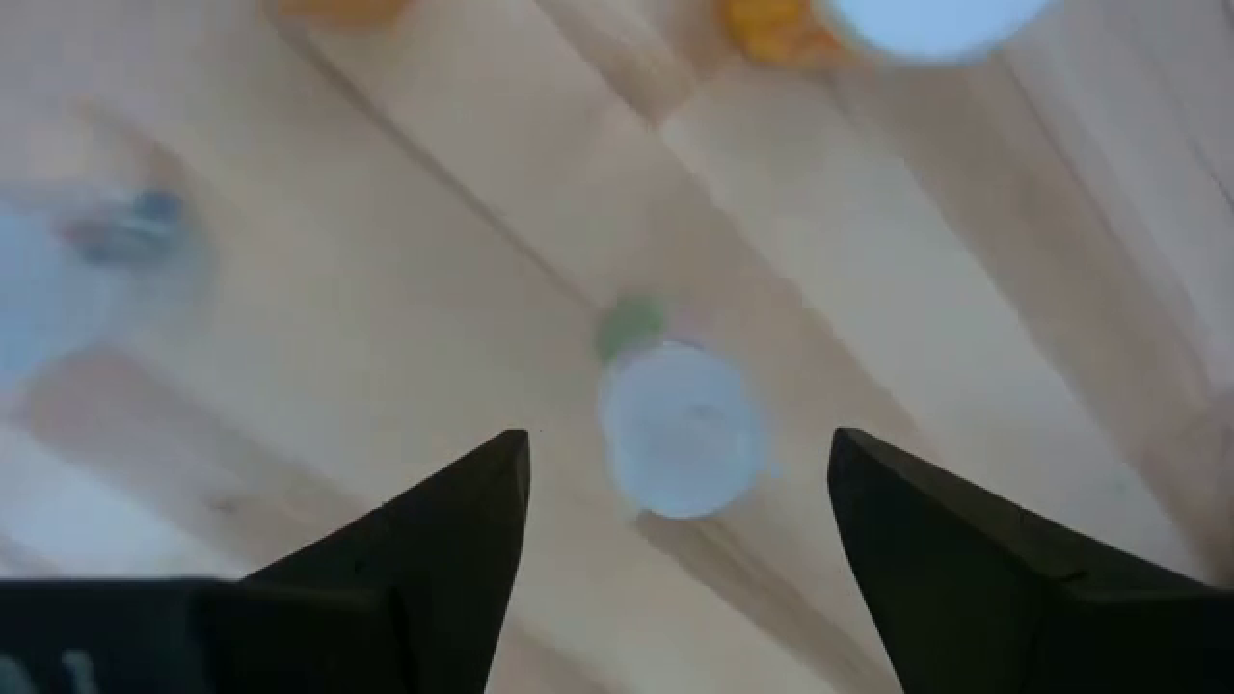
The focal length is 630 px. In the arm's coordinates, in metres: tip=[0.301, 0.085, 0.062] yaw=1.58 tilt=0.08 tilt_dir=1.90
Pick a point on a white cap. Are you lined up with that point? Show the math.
White cap: pixel (675, 425)
Going straight down, the gripper lands at: (677, 425)
Offset right in the image: about 0.000 m
Offset up in the image: about 0.000 m
Image right, in the arm's axes = (cos(yaw), sin(yaw)) = (cos(1.58), sin(1.58)) = (-0.009, 1.000)
Image up, in the arm's axes = (-sin(yaw), cos(yaw)) = (-1.000, -0.009)
Move = offset right * image right + offset up * image up = 0.000 * (-0.009, 1.000) + 0.000 * (-1.000, -0.009) = (0.000, 0.000) m
New position = tip + move = (0.301, 0.085) + (0.000, 0.000) = (0.301, 0.085) m
Distance to move = sqrt(0.000^2 + 0.000^2) = 0.000 m
Lined up (within 0.02 m)? 0.000 < 0.02, so yes
